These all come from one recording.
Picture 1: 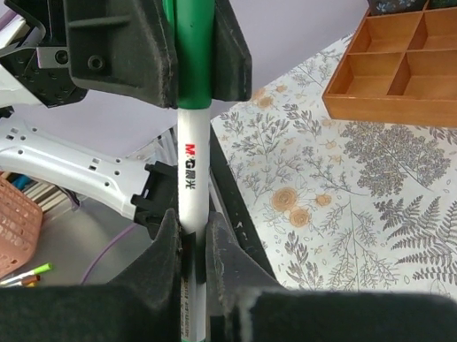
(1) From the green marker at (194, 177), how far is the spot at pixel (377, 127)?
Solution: approximately 48.5cm
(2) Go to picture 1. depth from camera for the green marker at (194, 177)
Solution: approximately 12.1cm
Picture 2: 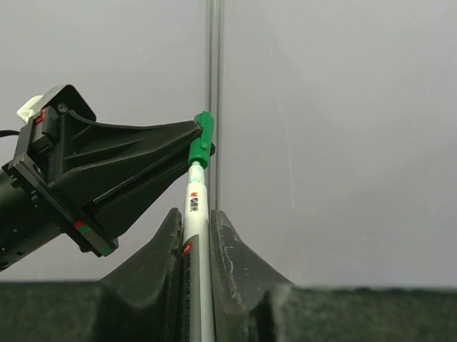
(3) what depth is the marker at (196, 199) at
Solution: approximately 15.1cm
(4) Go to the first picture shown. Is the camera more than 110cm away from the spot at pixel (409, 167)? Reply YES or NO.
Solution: NO
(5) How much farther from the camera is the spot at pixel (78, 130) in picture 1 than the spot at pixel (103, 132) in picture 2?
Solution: 49.2cm
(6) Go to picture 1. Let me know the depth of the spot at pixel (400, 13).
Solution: approximately 59.3cm
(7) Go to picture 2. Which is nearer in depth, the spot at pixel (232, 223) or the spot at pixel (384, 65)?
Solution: the spot at pixel (384, 65)
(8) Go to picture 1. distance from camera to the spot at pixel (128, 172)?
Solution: approximately 45.9cm
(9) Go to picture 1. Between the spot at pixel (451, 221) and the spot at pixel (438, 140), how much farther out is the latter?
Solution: approximately 6.5cm
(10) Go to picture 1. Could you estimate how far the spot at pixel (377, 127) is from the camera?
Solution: approximately 55.0cm
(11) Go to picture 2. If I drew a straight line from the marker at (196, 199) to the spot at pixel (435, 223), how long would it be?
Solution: approximately 67.1cm
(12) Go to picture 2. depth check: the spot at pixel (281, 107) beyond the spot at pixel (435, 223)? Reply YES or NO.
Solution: YES
